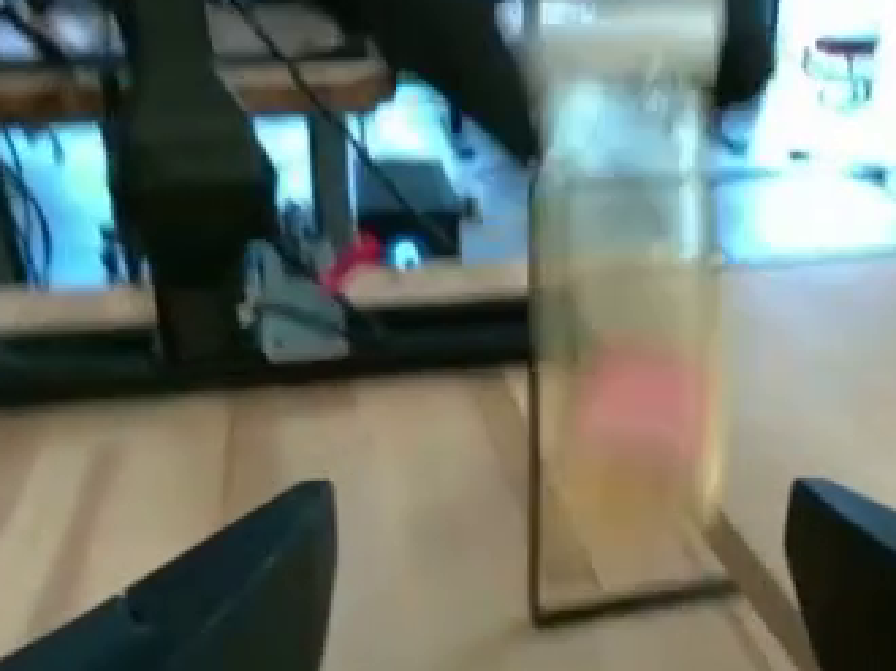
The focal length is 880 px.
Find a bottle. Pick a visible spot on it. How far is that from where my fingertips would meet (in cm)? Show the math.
Where the fingertips would meet: at (584, 523), depth ≈ 10.9 cm
Bottle: at (628, 25), depth ≈ 9.8 cm
Forward = object depth − fingertip depth = 9.8 − 10.9 = -1.1 cm
Right of the fingertips ≈ 0.4 cm
Down from the fingertips ≈ -5.7 cm
Straight-line distance = √(forward² + right² + down²) = √((-1.1)² + 0.4² + (-5.7)²) = 5.8 cm
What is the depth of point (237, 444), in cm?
47.5
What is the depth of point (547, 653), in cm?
34.6
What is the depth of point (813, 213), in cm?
330.1
